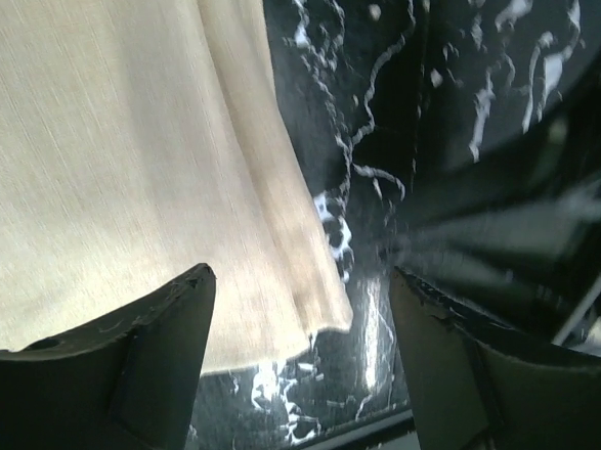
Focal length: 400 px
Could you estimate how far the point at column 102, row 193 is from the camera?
176 millimetres
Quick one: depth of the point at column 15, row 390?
49 millimetres
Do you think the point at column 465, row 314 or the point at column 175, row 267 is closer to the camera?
The point at column 465, row 314
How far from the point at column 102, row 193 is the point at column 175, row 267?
49 millimetres
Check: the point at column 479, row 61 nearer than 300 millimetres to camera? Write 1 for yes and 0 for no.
1
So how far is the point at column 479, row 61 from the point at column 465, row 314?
165 millimetres
